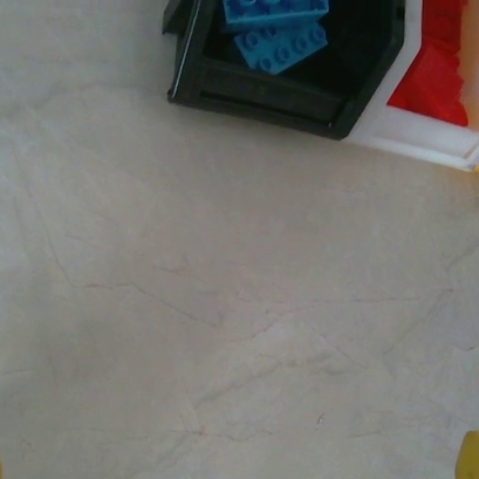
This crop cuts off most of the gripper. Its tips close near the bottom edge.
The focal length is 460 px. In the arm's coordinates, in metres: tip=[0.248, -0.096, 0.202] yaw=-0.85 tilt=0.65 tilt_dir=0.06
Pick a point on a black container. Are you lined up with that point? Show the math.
Black container: at (255, 100)
Spot straight below the gripper: (87, 360)
Error right in the image ≈ 0.090 m
Error up in the image ≈ 0.151 m
Image right, in the arm's axes = (cos(yaw), sin(yaw)) = (cos(-0.85), sin(-0.85)) = (0.660, -0.751)
Image up, in the arm's axes = (-sin(yaw), cos(yaw)) = (0.751, 0.660)
Move = error right × image right + error up × image up = 0.090 × (0.660, -0.751) + 0.151 × (0.751, 0.660) = (0.173, 0.032) m
New position = tip + move = (0.248, -0.096) + (0.173, 0.032) = (0.421, -0.064) m
Distance to move = √(0.173² + 0.032²) = 0.176 m
Lined up (within 0.02 m)? 0.176 ≥ 0.02, so no
